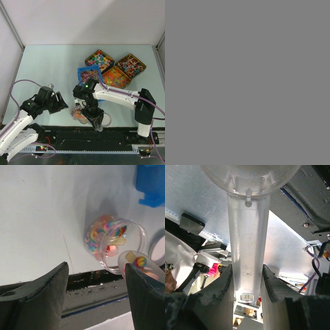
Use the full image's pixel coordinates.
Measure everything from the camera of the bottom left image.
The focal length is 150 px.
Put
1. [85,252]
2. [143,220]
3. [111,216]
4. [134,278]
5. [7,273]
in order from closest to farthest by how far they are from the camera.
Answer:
[134,278] < [7,273] < [111,216] < [85,252] < [143,220]

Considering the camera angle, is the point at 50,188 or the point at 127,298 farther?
the point at 127,298

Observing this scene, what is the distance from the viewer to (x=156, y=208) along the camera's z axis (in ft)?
0.95

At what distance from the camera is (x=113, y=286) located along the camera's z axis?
0.33 m

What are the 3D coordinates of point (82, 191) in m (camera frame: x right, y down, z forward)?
(0.001, -0.080, 0.213)

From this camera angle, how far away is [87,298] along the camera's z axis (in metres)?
0.30

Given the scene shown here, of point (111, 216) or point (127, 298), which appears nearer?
point (111, 216)

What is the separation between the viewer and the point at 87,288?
0.963ft

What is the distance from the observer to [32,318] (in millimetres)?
73

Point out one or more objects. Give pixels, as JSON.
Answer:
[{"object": "clear jar", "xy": [133, 234]}]

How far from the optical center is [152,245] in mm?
329

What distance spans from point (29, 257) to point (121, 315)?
294 millimetres

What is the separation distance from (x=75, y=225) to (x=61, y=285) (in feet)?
0.41

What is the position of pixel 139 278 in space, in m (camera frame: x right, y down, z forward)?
(0.038, 0.021, 0.095)

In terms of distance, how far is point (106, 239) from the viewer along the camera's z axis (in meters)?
0.20

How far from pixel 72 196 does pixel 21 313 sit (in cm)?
17.7

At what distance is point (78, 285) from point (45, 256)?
3.73 inches

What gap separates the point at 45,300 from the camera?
9.0 centimetres
